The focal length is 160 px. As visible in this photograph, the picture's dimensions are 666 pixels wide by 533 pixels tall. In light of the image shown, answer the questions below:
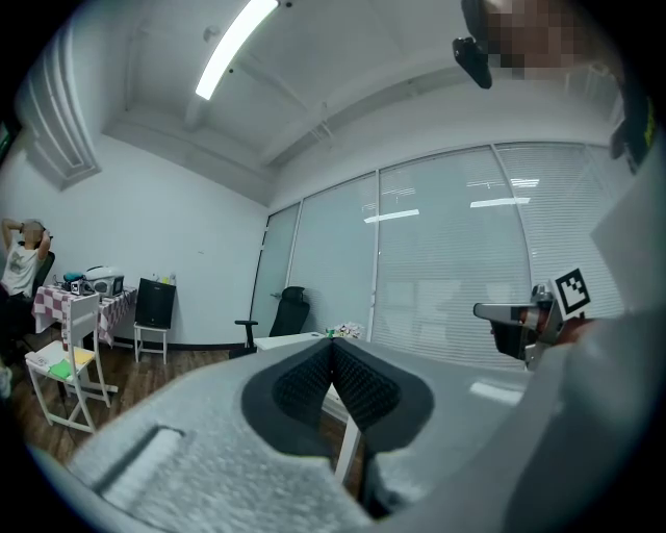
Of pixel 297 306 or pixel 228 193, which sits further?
pixel 228 193

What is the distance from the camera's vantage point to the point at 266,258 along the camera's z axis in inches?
93.28

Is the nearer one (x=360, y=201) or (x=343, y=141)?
(x=360, y=201)

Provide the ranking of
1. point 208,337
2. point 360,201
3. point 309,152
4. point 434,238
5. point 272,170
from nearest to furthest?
point 434,238, point 360,201, point 208,337, point 309,152, point 272,170

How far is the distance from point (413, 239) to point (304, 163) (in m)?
2.199

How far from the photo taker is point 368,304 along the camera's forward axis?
4.021 feet

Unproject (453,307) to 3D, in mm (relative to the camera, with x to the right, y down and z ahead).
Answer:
(786, 286, 852)

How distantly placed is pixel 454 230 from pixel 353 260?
845 mm

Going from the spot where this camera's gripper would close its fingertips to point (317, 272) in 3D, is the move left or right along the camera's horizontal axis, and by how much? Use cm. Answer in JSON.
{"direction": "left", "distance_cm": 15.4}

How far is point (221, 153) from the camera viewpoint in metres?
1.990

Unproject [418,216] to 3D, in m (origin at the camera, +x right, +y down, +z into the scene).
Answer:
(0.684, -0.375, 1.118)

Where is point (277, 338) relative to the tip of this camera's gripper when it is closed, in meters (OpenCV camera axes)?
(-0.399, 0.488, 0.923)

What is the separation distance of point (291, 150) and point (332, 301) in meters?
2.747

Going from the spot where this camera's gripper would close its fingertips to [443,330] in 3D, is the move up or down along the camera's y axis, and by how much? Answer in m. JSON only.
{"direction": "down", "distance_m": 0.384}

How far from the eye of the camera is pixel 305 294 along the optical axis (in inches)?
66.27

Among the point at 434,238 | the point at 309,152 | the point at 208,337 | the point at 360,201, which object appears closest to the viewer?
the point at 434,238

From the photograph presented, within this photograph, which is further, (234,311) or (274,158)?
(274,158)

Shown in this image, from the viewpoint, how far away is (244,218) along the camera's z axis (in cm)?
234.6

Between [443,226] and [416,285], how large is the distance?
1.572 feet

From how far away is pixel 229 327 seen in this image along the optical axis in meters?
2.103

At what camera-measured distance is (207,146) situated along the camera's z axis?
178.9 cm

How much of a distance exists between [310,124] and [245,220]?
177.8 centimetres

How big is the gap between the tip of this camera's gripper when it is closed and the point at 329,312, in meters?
1.392

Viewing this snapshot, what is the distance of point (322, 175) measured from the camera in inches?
77.20

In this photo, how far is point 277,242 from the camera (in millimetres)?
2275

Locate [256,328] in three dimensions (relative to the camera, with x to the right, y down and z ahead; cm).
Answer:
(-115.1, 99.3, 217.2)

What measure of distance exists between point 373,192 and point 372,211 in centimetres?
22.2
